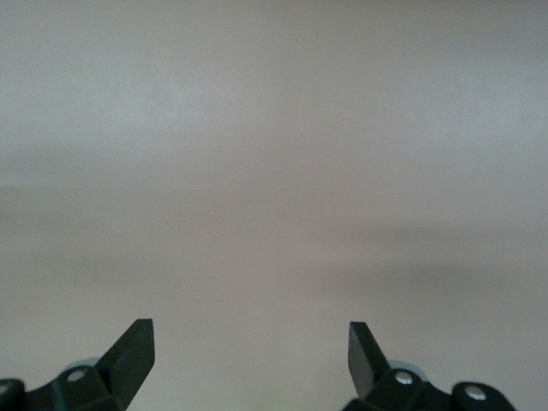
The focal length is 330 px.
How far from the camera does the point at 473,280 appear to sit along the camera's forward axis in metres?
0.565

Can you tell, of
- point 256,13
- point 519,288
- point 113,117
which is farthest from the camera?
point 519,288

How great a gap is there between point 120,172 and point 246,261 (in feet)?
0.842

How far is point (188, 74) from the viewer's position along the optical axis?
515 mm

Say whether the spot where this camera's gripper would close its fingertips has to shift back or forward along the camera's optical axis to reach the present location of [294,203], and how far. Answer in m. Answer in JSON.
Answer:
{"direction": "forward", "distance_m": 0.387}

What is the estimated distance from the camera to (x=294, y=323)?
58.3cm

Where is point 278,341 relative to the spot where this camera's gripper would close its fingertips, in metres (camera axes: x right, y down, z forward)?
(0.015, 0.180, 0.425)

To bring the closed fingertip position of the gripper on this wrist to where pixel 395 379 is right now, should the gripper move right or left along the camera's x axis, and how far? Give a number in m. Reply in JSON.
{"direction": "right", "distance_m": 0.048}

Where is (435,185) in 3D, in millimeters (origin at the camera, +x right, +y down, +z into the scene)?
(260, -35, 539)

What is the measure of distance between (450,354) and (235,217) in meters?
0.452

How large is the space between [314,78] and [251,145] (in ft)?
0.469

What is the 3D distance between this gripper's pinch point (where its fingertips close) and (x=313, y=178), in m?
0.400

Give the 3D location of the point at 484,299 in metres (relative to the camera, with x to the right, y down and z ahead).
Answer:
(0.361, 0.161, 0.570)

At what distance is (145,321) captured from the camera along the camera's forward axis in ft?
0.478

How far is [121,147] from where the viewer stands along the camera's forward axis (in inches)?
21.21

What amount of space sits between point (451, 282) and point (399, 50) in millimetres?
392

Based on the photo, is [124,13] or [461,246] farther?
[461,246]

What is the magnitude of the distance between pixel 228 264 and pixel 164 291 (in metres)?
0.124

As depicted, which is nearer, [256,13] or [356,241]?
[256,13]

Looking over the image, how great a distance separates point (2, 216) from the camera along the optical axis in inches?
22.10

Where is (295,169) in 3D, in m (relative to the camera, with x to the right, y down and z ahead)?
(0.032, -0.061, 0.541)

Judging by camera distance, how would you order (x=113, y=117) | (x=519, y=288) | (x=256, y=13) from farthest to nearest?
(x=519, y=288), (x=113, y=117), (x=256, y=13)

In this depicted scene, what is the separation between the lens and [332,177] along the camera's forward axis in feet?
1.777

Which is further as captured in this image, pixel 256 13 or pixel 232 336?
pixel 232 336

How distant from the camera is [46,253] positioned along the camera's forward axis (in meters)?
0.571

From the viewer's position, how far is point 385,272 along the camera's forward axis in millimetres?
566

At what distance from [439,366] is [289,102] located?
1.740ft
